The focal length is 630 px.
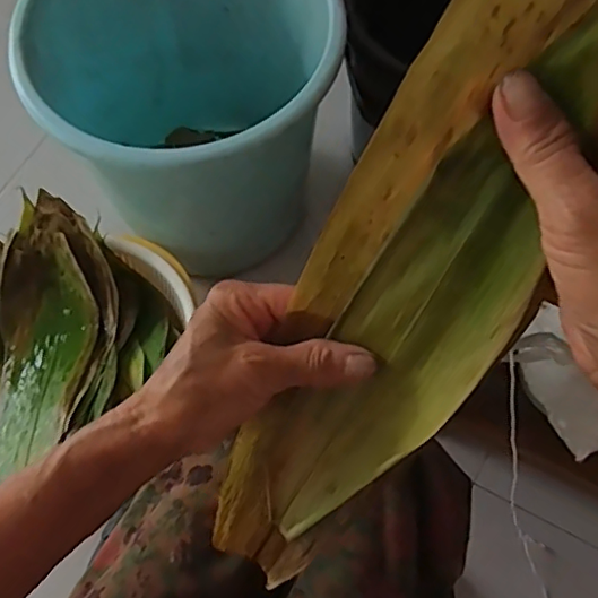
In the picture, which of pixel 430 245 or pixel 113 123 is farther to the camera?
pixel 113 123

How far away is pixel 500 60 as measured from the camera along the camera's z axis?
227 mm

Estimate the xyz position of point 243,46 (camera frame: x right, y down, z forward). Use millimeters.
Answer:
(-75, -327, 875)

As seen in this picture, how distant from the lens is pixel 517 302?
25.9 cm

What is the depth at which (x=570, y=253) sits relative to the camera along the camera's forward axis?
0.214 meters

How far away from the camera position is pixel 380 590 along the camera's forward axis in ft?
1.320

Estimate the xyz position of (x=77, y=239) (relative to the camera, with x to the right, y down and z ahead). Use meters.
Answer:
(-0.276, -0.071, 0.788)

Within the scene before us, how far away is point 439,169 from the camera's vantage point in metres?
0.250

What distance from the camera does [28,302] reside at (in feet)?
2.558

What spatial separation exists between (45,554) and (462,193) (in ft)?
0.838

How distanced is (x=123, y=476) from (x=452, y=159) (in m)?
0.200

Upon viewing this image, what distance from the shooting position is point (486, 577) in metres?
0.730

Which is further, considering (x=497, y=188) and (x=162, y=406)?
(x=162, y=406)

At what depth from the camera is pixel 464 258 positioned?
10.40 inches

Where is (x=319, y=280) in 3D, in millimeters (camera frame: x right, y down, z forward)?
(9, -7, 289)

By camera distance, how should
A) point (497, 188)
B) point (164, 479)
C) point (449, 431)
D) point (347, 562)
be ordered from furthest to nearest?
1. point (449, 431)
2. point (164, 479)
3. point (347, 562)
4. point (497, 188)

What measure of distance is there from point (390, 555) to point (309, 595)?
62 mm

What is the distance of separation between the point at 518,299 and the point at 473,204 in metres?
0.042

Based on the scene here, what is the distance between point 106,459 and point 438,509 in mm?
263

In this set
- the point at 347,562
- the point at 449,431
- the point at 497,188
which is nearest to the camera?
the point at 497,188

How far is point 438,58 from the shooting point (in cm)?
22.8

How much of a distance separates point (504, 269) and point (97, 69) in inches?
28.33

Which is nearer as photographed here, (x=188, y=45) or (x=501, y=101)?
(x=501, y=101)
